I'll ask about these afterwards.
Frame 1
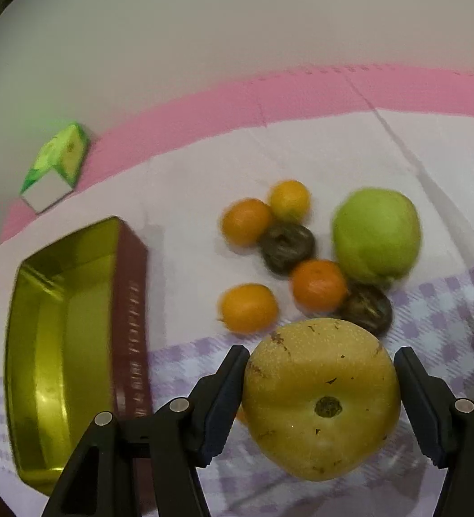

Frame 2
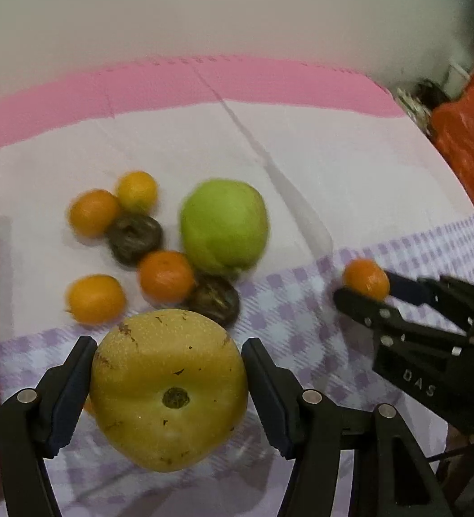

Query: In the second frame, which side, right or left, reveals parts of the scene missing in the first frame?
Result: right
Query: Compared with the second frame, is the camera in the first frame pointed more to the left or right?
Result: left
